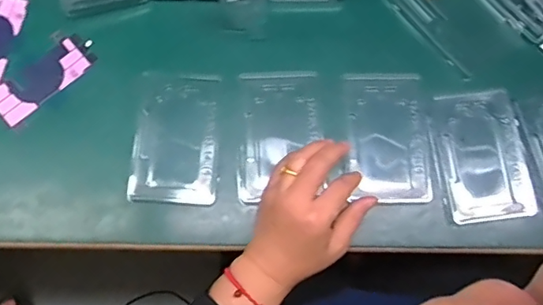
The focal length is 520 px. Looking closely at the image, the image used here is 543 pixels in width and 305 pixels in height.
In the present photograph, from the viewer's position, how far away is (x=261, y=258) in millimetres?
453

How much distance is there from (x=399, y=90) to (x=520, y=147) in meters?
0.132

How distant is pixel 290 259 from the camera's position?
17.58 inches

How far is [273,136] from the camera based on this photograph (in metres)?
0.521

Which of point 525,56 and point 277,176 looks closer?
point 277,176

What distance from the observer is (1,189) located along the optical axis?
50.6cm

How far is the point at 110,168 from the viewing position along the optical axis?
0.522 metres

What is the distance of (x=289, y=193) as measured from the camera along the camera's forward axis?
0.446m

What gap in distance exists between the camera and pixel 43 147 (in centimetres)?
51.6

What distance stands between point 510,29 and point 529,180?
0.161 meters

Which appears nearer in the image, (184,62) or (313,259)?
(313,259)

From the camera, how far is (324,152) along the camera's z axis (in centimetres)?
45.7

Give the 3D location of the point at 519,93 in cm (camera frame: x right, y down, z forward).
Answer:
(25.2, -6.0, 52.9)

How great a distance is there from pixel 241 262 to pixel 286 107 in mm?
162

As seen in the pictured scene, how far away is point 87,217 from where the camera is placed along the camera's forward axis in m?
0.513

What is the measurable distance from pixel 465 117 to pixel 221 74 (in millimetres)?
251

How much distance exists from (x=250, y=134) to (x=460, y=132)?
213mm

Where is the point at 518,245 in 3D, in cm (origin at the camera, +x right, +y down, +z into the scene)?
(23.8, 9.0, 50.2)

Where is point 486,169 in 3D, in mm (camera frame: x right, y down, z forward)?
(214, 16, 518)

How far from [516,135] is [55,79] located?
469 millimetres
